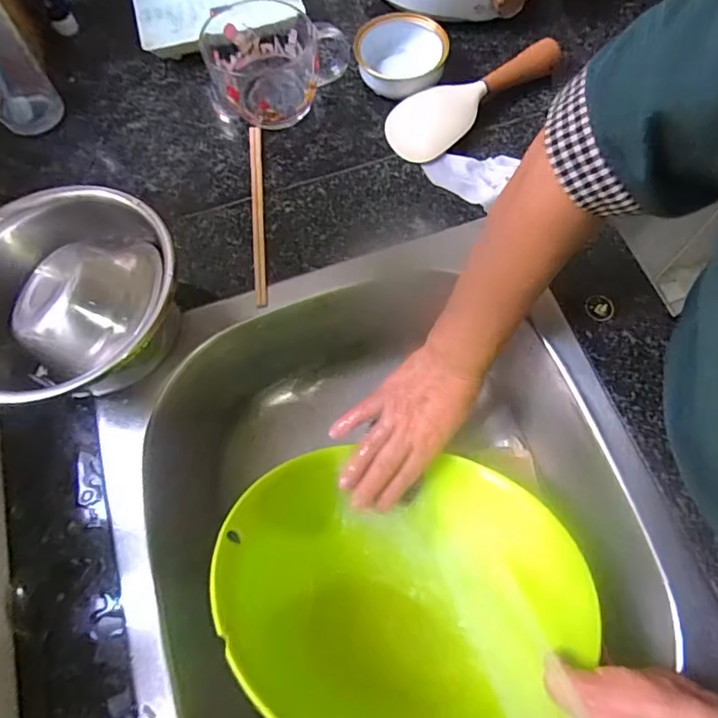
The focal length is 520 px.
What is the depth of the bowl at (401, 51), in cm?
56.4
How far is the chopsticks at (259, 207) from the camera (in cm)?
50.5
